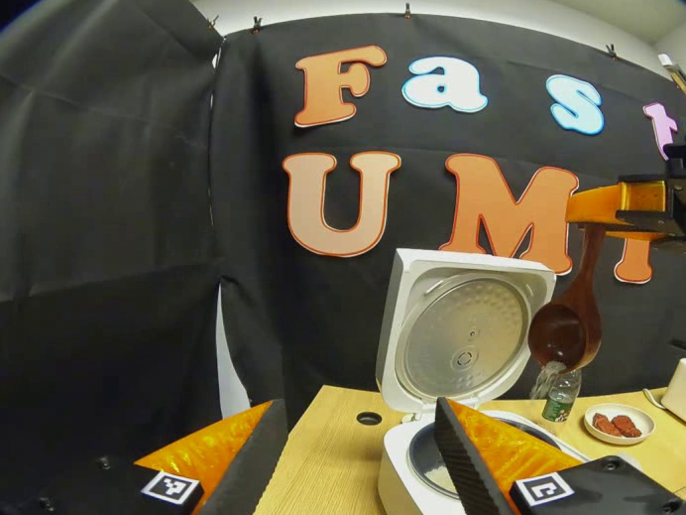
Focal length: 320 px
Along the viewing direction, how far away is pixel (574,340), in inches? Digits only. 9.7
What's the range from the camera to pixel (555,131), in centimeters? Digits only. 65.8
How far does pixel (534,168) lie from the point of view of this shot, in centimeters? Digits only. 68.3
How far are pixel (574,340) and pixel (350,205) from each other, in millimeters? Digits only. 666
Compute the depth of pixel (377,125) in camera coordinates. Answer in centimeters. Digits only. 79.4
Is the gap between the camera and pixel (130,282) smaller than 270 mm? No
